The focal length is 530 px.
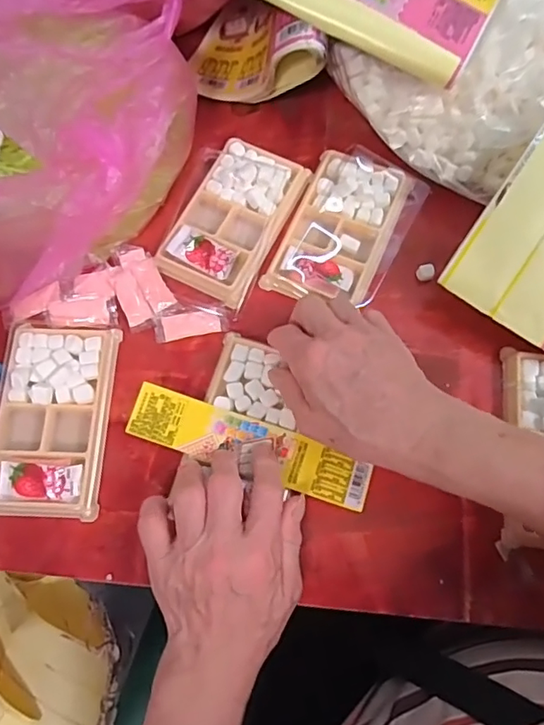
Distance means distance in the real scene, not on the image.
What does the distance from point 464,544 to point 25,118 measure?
42.1 centimetres

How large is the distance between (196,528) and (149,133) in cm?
27.1

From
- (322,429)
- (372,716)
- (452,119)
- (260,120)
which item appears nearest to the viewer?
(322,429)

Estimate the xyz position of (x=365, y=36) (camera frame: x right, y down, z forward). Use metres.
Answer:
(0.066, -0.230, 0.374)

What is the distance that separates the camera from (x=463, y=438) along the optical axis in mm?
288

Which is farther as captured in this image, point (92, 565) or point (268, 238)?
point (268, 238)

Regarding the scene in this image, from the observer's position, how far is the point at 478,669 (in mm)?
331

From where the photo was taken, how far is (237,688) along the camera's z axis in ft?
0.99

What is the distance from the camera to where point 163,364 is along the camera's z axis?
15.63 inches

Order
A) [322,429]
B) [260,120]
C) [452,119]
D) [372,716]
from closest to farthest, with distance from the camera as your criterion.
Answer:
1. [322,429]
2. [372,716]
3. [452,119]
4. [260,120]

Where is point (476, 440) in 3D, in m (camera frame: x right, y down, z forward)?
(0.111, 0.043, 0.287)

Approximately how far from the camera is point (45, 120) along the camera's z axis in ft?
1.24

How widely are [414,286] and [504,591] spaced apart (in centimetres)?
22.4

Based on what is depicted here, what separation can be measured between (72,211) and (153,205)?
8.6cm

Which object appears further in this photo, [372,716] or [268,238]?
[268,238]

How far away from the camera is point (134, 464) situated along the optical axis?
1.225 ft

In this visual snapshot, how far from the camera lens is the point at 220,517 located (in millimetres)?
308

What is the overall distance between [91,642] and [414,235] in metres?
0.63

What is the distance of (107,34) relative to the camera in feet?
1.31

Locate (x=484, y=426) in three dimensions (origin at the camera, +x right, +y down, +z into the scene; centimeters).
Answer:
(11.7, 3.6, 29.2)

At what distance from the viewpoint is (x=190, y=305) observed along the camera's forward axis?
41.1 cm

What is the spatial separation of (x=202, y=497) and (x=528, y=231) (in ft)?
0.93

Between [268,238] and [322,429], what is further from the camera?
[268,238]
